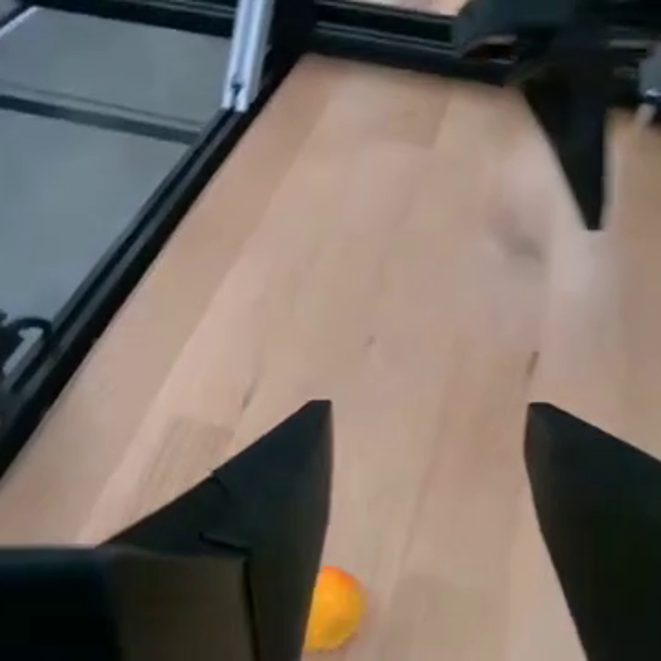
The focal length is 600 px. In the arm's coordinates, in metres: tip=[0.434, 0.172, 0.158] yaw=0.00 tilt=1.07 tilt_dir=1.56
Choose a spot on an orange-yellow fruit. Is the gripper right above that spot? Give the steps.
Orange-yellow fruit: pixel (338, 595)
Where the gripper would land: (398, 649)
Gap right in the picture ≈ -0.023 m
Gap up in the picture ≈ 0.012 m
Picture right, in the arm's axes = (cos(yaw), sin(yaw)) = (cos(0.00), sin(0.00)) = (1.000, 0.000)
Picture up, in the arm's axes = (-sin(yaw), cos(yaw)) = (0.000, 1.000)
Move = gap right × picture right + gap up × picture up = -0.023 × (1.000, 0.000) + 0.012 × (0.000, 1.000) = (-0.023, 0.012) m
Target = tip + move = (0.434, 0.172) + (-0.023, 0.012) = (0.411, 0.184) m
Distance to move = √((-0.023)² + 0.012²) = 0.026 m
Lined up (within 0.02 m)? 0.026 ≥ 0.02, so no
